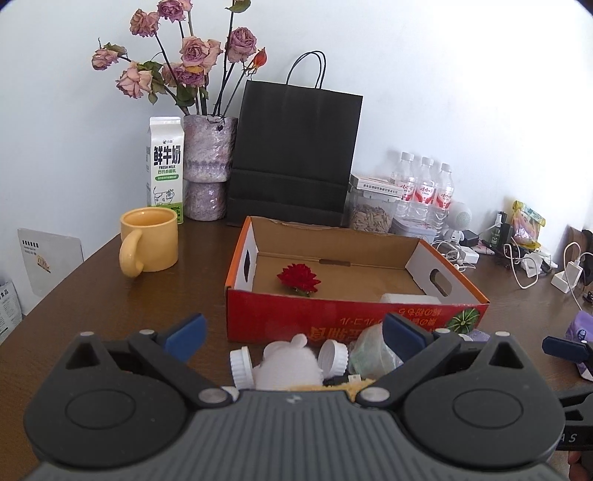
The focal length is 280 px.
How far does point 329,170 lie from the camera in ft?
1.875

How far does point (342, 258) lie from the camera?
50.5 cm

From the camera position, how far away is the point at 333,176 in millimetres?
576

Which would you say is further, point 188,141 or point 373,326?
point 188,141

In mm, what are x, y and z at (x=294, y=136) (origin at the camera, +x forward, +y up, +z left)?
(551, 233, 1)

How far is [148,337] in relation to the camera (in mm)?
87

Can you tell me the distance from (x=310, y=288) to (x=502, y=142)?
78.1cm

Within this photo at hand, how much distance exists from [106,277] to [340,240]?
1.307ft

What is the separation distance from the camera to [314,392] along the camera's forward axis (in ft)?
0.199

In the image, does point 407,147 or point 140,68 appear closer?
point 140,68

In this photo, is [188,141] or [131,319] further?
[188,141]

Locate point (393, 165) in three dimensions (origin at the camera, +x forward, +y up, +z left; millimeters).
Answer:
(680, 217, -261)

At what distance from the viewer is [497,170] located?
67.8 centimetres

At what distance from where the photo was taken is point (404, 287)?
0.456 metres

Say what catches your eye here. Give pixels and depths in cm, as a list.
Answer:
- wall [463,74]: 56.7 cm

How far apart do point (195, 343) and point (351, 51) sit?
2.368 ft

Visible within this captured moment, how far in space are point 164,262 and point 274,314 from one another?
0.729 feet

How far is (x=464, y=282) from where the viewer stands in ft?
1.157
